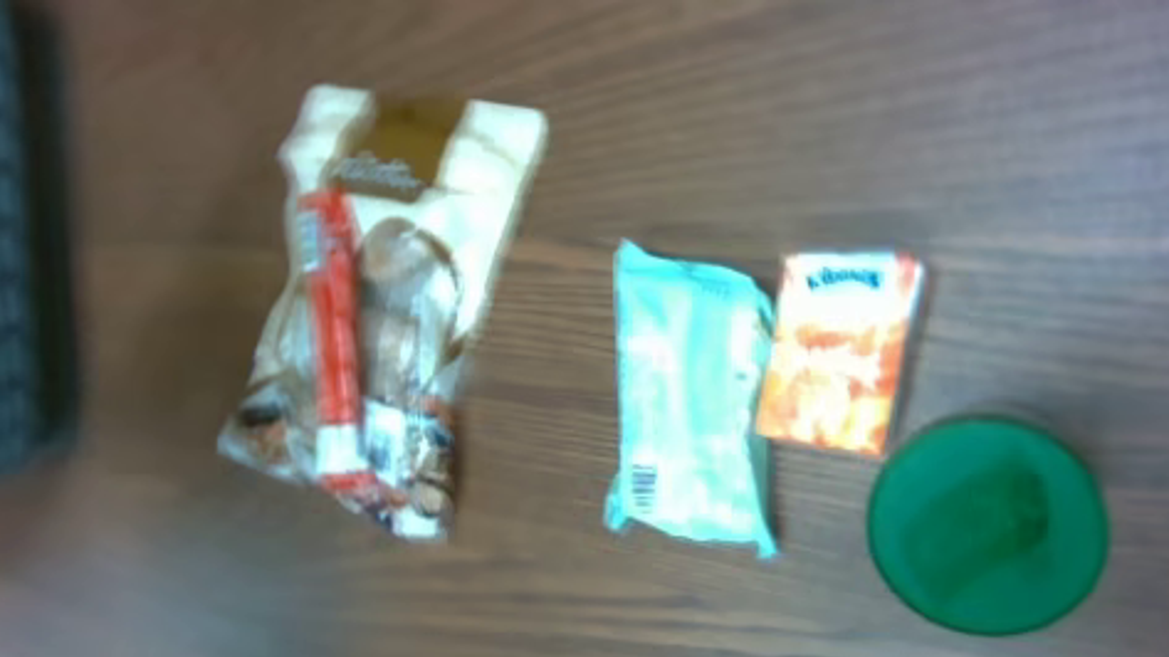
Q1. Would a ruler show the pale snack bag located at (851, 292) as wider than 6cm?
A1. No

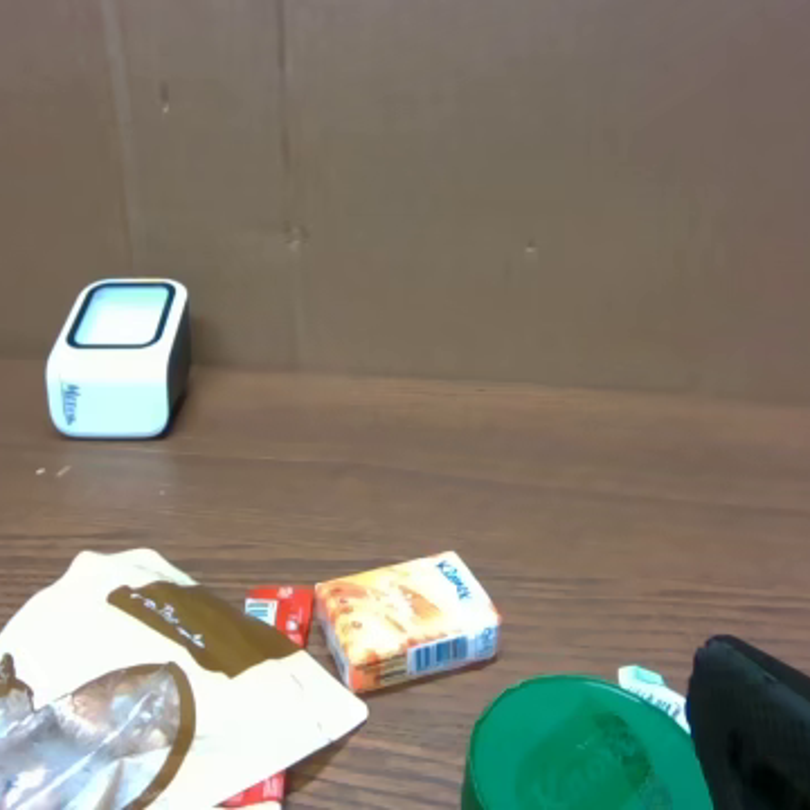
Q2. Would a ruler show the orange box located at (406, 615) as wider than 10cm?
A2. No

